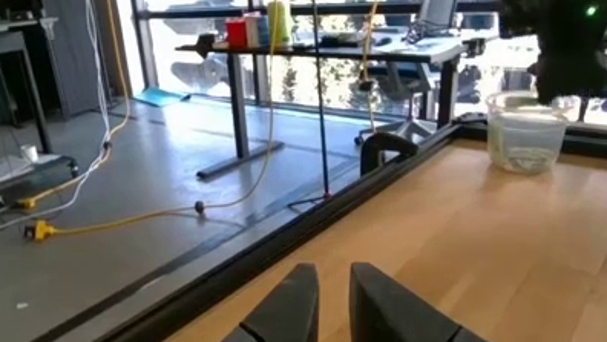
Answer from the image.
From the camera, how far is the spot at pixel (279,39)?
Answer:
Around 2.34 m
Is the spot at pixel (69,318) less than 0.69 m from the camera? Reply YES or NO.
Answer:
NO
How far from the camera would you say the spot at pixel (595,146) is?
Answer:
Around 0.70 m
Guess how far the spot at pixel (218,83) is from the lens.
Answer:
Around 4.34 m
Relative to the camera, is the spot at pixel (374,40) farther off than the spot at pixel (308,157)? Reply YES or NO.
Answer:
NO
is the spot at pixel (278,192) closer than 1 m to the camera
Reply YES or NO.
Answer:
NO
